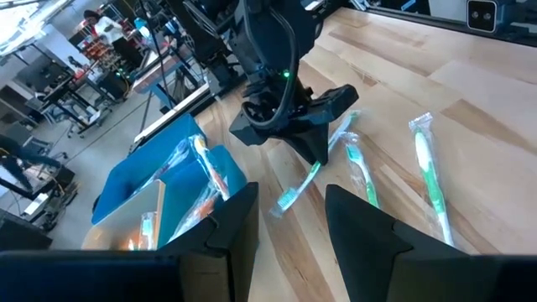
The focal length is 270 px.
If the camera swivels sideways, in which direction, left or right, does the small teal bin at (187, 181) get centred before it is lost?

left

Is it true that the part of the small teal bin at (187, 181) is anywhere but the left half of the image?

no

